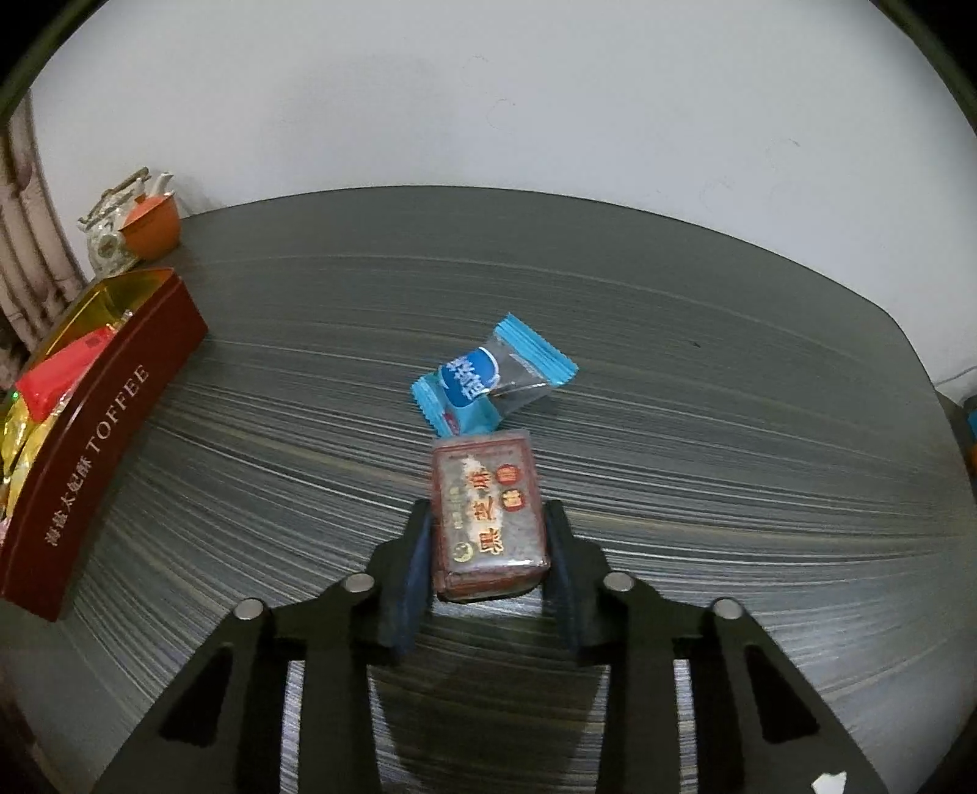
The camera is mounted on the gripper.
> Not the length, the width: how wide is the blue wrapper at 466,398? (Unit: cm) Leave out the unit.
2.9
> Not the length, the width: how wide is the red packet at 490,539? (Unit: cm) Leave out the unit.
3.1
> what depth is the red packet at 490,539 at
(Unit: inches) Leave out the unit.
4.0
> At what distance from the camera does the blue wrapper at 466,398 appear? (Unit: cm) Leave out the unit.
14.4
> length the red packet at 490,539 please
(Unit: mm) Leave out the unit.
51
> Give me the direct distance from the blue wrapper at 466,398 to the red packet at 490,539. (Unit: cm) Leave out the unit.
6.0
